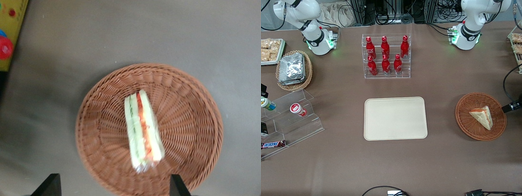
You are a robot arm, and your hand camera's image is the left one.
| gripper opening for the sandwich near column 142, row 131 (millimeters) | 58 |
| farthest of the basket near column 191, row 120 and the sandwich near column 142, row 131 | basket |
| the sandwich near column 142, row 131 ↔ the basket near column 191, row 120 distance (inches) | 5 |
